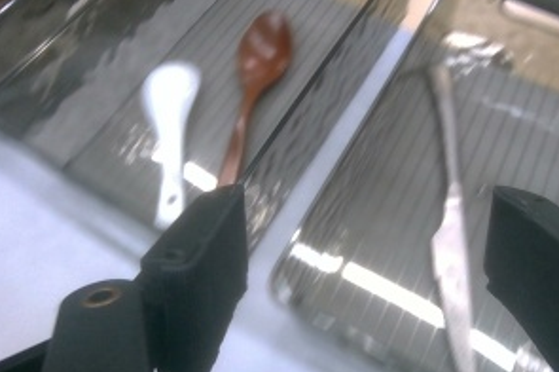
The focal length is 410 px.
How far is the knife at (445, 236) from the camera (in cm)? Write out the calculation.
Physical size ~ 2.0 cm
Opposite edges: (432, 238), (464, 235)
Apparent size = sqrt((464 - 432)**2 + (238 - 235)**2) = 32 px
Distance from the camera = focal length * physical size / apparent size = 410 * 2.0 / 32 = 25.6 cm
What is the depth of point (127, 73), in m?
0.300
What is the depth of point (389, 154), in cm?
28.6
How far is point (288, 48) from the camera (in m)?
0.307
